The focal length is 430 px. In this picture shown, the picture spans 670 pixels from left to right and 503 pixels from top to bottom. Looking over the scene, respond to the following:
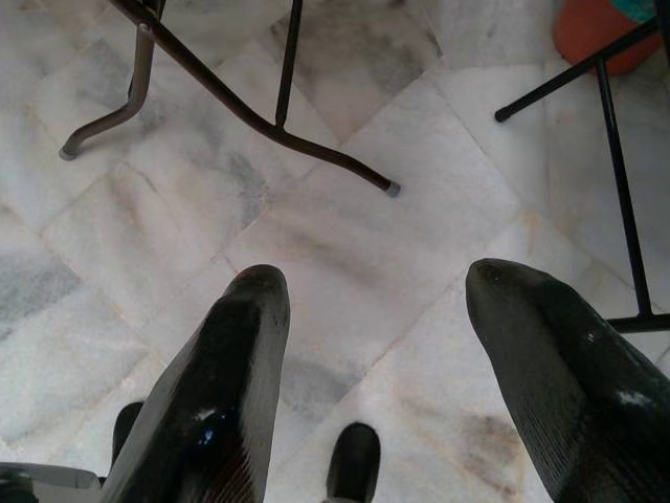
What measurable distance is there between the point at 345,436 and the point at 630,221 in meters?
0.508

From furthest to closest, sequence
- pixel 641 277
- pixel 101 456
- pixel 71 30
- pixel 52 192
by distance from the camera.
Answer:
pixel 71 30
pixel 52 192
pixel 101 456
pixel 641 277

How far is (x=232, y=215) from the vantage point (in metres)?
0.758

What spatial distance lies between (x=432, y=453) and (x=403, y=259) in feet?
1.004

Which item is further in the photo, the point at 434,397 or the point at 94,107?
the point at 94,107

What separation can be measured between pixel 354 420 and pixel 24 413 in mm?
520

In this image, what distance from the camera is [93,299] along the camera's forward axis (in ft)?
2.360

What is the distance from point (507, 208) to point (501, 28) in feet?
1.373

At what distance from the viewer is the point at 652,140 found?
0.814 meters

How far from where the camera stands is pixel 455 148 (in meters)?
0.794

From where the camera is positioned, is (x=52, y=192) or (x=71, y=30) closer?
(x=52, y=192)

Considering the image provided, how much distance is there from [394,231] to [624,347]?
0.684 m

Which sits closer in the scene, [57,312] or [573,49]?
[57,312]

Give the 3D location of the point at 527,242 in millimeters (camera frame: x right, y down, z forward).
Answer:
(335, -15, 732)

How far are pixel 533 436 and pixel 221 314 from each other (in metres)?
0.059

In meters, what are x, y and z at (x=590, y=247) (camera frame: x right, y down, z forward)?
(0.447, -0.007, 0.730)

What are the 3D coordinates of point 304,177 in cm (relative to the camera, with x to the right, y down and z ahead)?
(-5.6, -13.5, 77.7)

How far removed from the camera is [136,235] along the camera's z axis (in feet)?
2.468

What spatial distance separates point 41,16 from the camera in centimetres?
91.8

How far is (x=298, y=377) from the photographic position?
0.673 metres

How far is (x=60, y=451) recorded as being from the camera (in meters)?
0.648

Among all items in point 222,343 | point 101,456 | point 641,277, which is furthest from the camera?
point 101,456

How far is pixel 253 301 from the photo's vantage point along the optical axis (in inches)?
2.95
